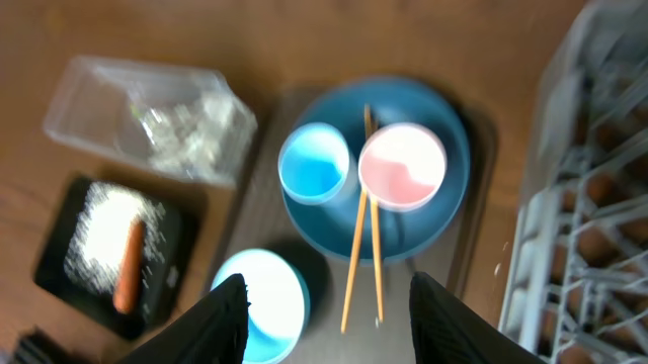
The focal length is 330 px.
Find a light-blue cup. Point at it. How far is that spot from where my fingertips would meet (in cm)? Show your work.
Where the fingertips would meet: pixel (320, 301), depth ~ 9.5 cm
Light-blue cup: pixel (318, 167), depth ~ 34.5 cm
Ahead = object depth - fingertip depth = 34.5 - 9.5 = 25.0 cm
Right of the fingertips ~ -0.2 cm
Down from the fingertips ~ -4.9 cm
Straight-line distance = sqrt(ahead**2 + right**2 + down**2) = sqrt(25.0**2 + (-0.2)**2 + (-4.9)**2) = 25.5 cm
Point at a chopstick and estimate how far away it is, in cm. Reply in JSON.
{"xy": [375, 218], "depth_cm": 34.1}
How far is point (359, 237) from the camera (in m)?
0.336
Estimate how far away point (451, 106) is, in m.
0.380
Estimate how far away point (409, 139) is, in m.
0.299
